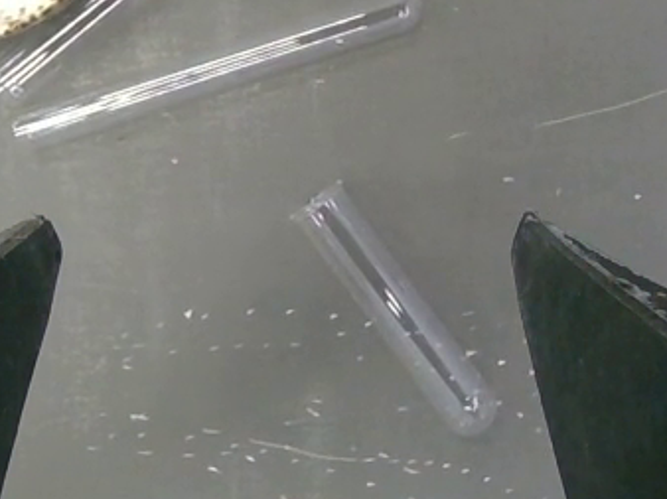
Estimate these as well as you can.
Query: Looking at the picture, what's the actual width of the test tube seen at x=340, y=233, in cm? Answer in a sentence.
Result: Side to side, the width of the test tube seen at x=340, y=233 is about 1.9 centimeters.
Query: The test tube seen at x=340, y=233 length, in cm? Answer in a sentence.
Result: The true length of the test tube seen at x=340, y=233, not its pixel size, is 10.4 centimeters.
